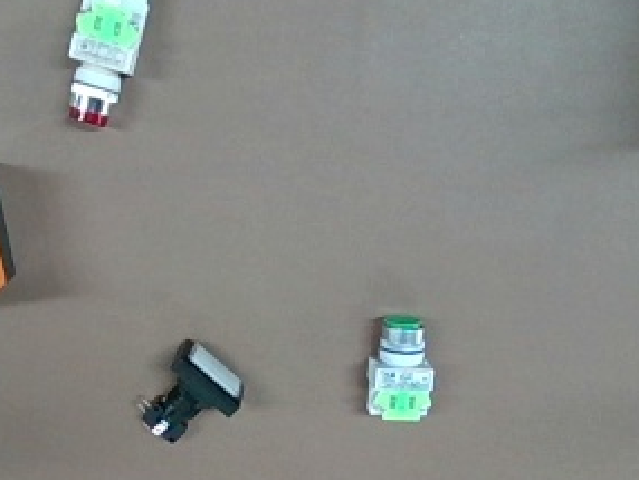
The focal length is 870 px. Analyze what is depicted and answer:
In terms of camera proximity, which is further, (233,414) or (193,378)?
(233,414)

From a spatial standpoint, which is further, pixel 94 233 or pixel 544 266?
pixel 544 266

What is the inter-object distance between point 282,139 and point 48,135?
0.15m

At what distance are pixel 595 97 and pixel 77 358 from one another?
1.205 ft

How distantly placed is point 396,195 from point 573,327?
0.15 meters

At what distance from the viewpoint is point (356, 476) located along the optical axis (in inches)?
23.29

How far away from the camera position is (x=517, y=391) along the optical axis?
23.49 inches

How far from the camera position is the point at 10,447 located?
558mm

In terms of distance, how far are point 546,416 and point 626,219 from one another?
0.14 meters

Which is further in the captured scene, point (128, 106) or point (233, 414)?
point (233, 414)

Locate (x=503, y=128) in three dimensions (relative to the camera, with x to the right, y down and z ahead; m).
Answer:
(0.112, -0.068, 0.571)

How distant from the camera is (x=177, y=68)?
0.54 metres

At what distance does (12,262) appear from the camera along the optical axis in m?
0.54

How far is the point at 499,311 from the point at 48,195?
0.991 ft

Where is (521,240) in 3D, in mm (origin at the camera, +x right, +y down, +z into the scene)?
(128, 2, 582)

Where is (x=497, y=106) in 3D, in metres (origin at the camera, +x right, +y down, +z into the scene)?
(0.107, -0.081, 0.568)

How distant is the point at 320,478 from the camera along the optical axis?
1.932 feet

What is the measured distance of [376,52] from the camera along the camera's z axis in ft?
1.82

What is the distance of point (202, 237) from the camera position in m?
0.56

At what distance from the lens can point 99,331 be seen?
555 millimetres

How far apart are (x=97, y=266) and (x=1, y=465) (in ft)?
0.51
